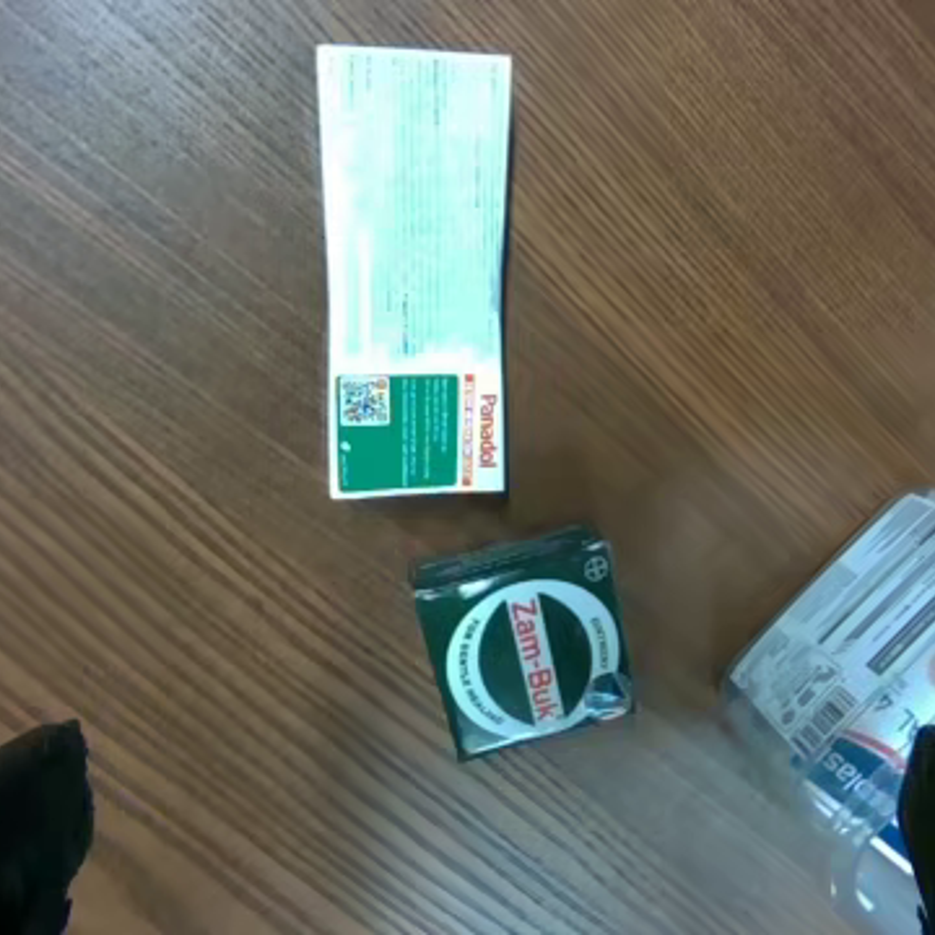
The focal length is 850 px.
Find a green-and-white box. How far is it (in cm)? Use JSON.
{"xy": [414, 105], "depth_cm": 21.9}
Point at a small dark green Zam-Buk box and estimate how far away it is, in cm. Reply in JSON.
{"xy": [518, 606], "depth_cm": 25.8}
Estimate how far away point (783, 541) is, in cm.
30.0
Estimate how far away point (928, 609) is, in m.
0.25
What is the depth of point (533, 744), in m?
0.30
